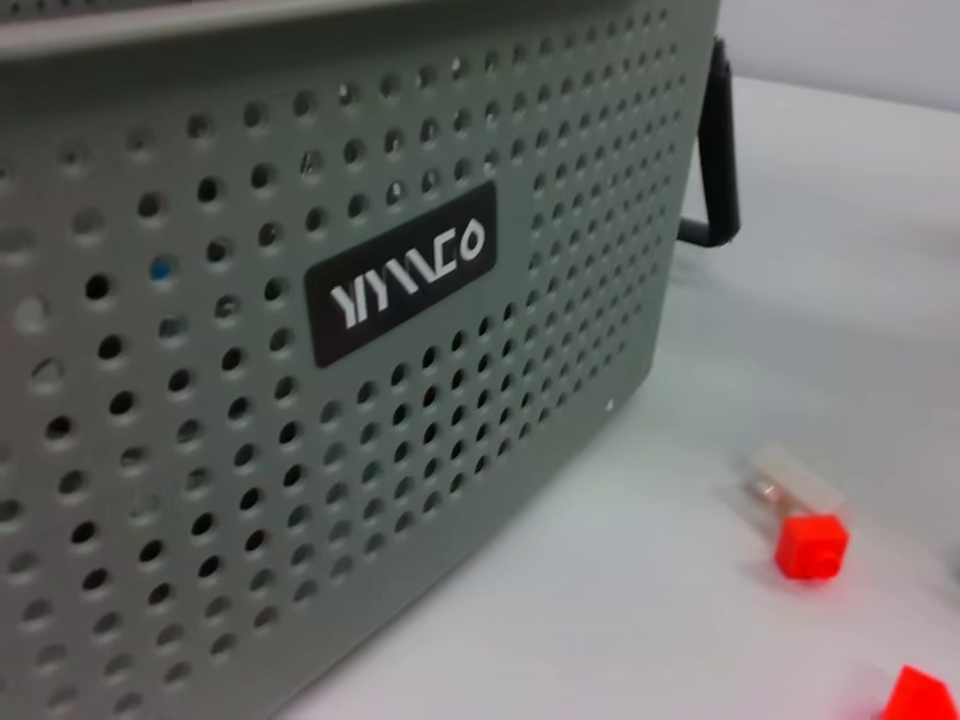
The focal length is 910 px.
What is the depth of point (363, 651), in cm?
23.6
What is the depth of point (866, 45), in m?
0.775
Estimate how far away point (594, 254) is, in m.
0.256
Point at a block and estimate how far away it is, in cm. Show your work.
Location: (812, 546)
Endpoints: (812, 516), (812, 579)
Span in the image = 579 − 516 = 63 px
True span ≈ 1.8 cm
Distance from the camera = focal length × true span / span in the image = 910 × 1.8 / 63 = 26.0 cm
